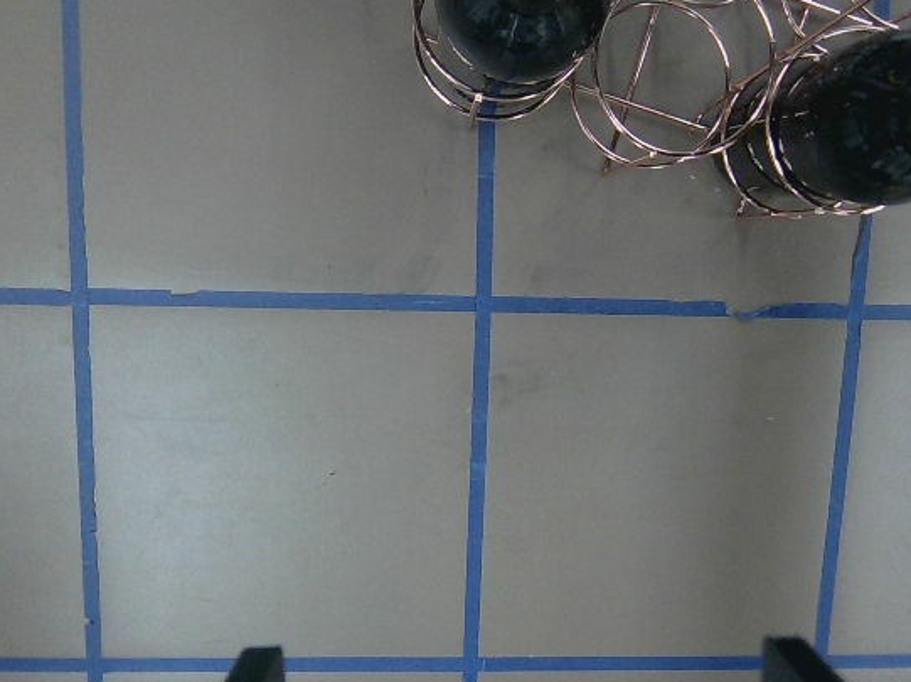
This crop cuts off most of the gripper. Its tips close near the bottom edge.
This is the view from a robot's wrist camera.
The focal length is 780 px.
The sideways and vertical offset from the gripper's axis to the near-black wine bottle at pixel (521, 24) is 1.0 centimetres to the right and 17.6 centimetres up.
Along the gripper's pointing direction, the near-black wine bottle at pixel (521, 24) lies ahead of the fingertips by 14.9 centimetres.
